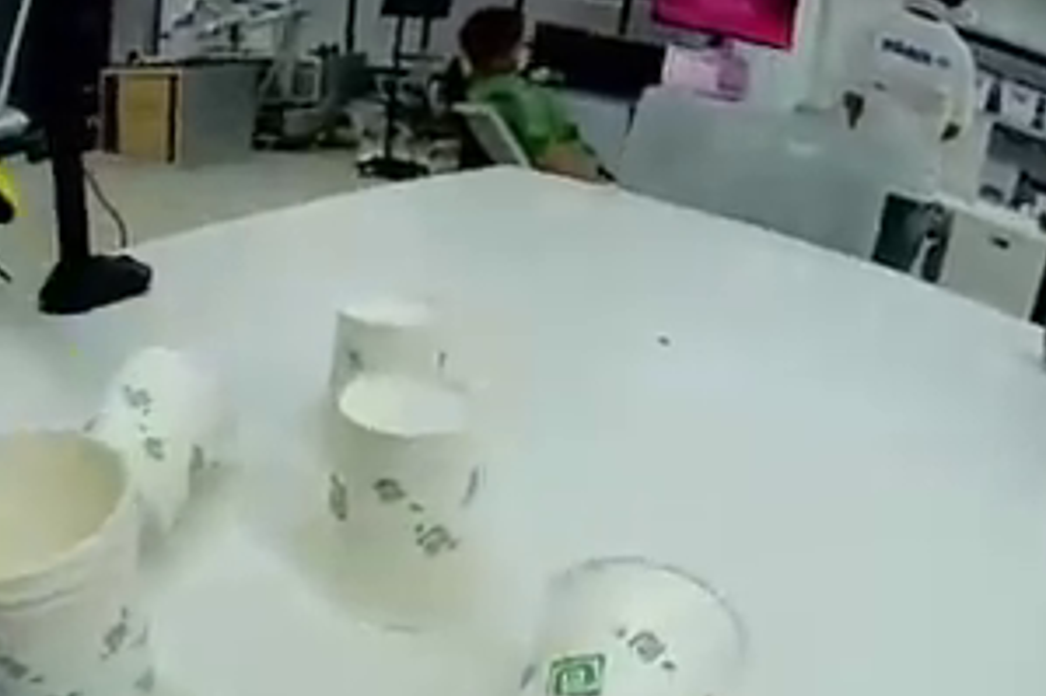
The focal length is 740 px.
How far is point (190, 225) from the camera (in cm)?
310.6
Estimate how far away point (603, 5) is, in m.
4.644
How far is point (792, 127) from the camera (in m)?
1.073
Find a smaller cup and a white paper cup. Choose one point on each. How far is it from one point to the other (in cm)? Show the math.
Smaller cup: at (386, 334), depth ≈ 34.6 cm
White paper cup: at (159, 414), depth ≈ 30.0 cm
Offset in the image plane ≈ 10.3 cm
Depth offset = 34.6 - 30.0 = 4.6 cm
Distance = sqrt(offset in the image plane^2 + depth offset^2) = sqrt(10.3^2 + 4.6^2) = 11.3 cm
